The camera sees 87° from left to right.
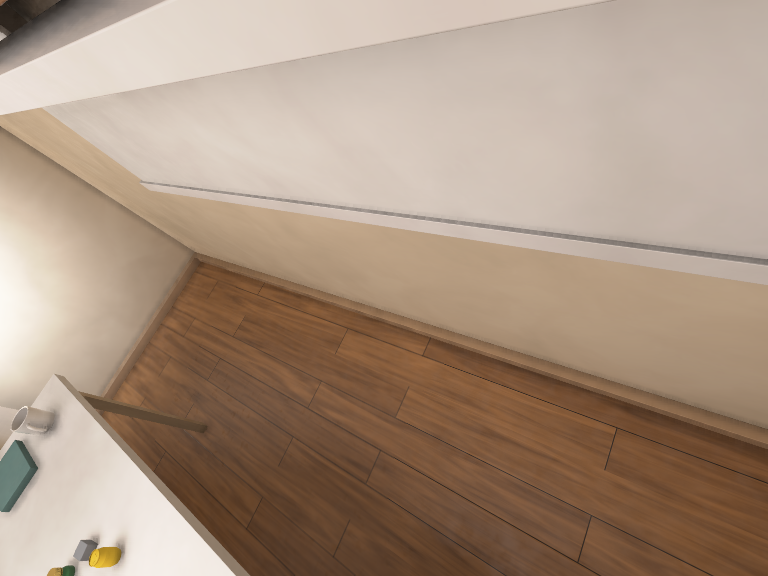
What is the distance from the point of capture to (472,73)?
466 millimetres

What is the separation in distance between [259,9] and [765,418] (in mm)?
1427

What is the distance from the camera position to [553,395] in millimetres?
1447

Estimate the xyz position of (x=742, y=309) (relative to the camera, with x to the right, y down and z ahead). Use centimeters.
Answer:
(60.1, 3.6, 68.0)

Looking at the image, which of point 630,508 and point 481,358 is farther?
point 481,358

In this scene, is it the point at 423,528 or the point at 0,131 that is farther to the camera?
the point at 0,131

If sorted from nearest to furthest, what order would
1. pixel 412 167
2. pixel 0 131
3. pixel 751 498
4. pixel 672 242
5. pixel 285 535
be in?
1. pixel 672 242
2. pixel 412 167
3. pixel 751 498
4. pixel 285 535
5. pixel 0 131

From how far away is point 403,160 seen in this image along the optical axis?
2.244ft

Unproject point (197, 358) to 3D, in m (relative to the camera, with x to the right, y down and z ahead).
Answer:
(-1.129, 0.427, 2.452)

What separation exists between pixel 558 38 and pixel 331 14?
11.50 inches

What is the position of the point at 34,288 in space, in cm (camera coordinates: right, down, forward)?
(-194.5, 0.3, 225.4)

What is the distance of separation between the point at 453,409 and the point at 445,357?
0.219 metres

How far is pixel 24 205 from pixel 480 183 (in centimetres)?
256.4

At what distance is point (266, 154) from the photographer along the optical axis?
89.8cm

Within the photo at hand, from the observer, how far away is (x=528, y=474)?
136.9 centimetres

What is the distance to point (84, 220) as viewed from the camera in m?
2.369

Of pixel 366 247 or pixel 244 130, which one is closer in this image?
pixel 244 130

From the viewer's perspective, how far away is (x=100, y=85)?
1.282ft

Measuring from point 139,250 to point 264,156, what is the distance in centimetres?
217.2

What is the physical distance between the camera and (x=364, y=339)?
1944 mm

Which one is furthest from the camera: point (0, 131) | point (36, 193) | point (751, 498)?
point (36, 193)

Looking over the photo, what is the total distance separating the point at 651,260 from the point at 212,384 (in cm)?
224.2

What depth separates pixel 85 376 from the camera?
8.345 feet
